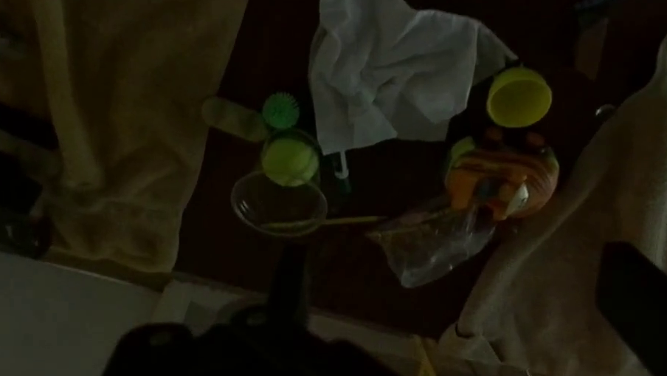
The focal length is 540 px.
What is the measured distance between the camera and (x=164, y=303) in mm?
1983

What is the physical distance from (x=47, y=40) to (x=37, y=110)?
109 mm

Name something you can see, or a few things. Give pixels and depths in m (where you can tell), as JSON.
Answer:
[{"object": "orange toy", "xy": [503, 174], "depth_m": 0.551}, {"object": "clear plastic bag", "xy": [430, 252]}, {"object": "yellow cup", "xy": [519, 97], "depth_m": 0.516}, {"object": "spiky green ball", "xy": [282, 110], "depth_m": 0.552}, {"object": "clear bowl", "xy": [277, 204]}]

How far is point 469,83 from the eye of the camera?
50.2 centimetres

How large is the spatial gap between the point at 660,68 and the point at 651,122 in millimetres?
60

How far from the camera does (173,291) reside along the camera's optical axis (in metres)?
2.01

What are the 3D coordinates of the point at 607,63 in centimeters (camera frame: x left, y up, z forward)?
(-25.8, 11.7, 50.0)

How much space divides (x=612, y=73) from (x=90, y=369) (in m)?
1.83

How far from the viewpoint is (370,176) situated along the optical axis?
639 mm

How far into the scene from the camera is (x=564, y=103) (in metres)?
0.54

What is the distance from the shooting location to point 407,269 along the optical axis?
2.268 ft

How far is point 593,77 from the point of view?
1.660 ft

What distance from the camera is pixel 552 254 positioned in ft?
2.30

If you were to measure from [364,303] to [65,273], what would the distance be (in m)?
1.56

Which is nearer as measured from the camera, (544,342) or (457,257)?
(457,257)

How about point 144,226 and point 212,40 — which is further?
point 144,226

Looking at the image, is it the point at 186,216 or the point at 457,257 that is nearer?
the point at 457,257

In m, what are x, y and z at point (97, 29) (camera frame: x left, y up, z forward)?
(0.223, 0.151, 0.524)
